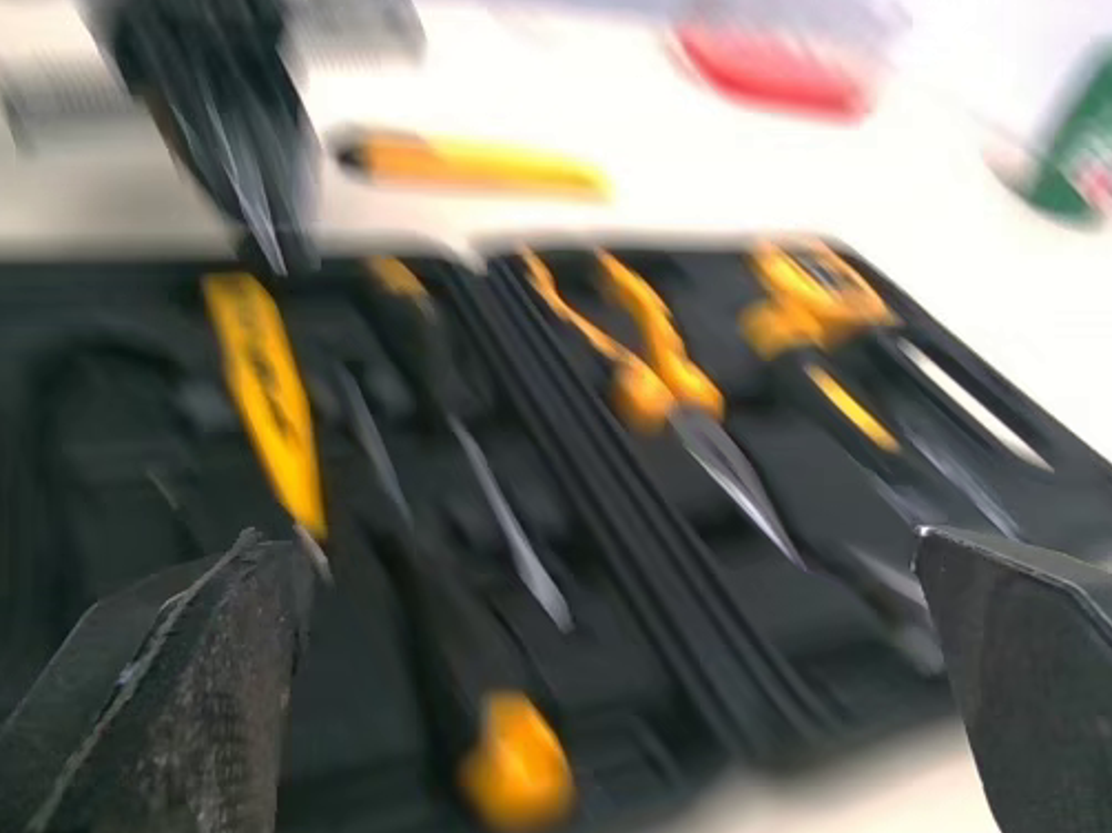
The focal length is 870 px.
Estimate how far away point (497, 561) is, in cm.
23.2
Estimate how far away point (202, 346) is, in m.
0.268
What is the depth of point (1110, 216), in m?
0.633
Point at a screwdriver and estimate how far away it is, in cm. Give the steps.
Location: (260, 368)
Endpoints: (252, 434), (309, 416)
Span in pixels = √((309 − 252)² + (434 − 416)²) = 60 px
Physical span ≈ 1.8 cm
Depth = focal length × physical span / span in pixels = 870 × 1.8 / 60 = 26.1 cm
